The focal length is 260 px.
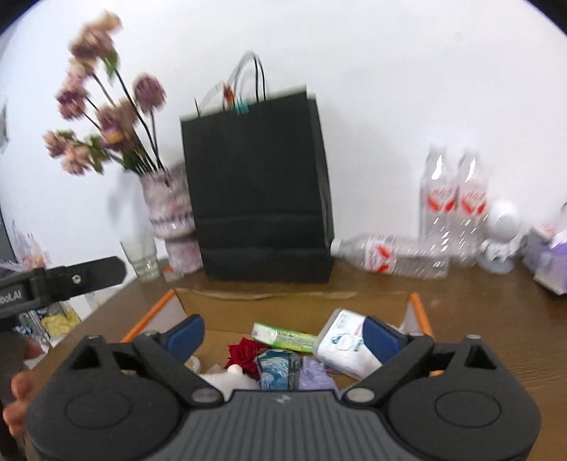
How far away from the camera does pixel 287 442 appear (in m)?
0.042

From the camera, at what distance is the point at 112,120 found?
34.6cm

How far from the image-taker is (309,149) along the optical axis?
38.0 cm

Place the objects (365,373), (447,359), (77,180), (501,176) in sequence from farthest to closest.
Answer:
(77,180) → (501,176) → (365,373) → (447,359)

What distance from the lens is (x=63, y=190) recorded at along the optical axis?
807 mm

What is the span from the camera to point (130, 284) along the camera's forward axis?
58.1cm

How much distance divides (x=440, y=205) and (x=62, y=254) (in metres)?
1.576

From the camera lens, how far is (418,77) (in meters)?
0.361

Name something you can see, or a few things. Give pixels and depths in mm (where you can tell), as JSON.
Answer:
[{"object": "green tissue pack", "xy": [283, 336], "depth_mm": 277}, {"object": "blue printed pack", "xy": [278, 369], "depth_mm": 237}, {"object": "black paper bag", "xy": [258, 191], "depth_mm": 442}, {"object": "white wipes pack", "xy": [340, 340], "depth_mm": 268}, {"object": "glass", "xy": [140, 256]}]

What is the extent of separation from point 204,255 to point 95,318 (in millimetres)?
290

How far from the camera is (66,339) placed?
0.385m

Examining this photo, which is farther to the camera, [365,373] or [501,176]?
[501,176]

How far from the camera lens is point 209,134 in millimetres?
427

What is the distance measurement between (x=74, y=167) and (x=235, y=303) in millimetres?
438

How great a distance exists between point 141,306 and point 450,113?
720 mm

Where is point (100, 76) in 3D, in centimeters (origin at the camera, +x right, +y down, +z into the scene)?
(-55.4, -54.1, 50.4)

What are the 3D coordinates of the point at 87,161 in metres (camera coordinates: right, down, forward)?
(-0.412, -0.197, 0.411)

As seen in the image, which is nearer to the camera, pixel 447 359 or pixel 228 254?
pixel 447 359
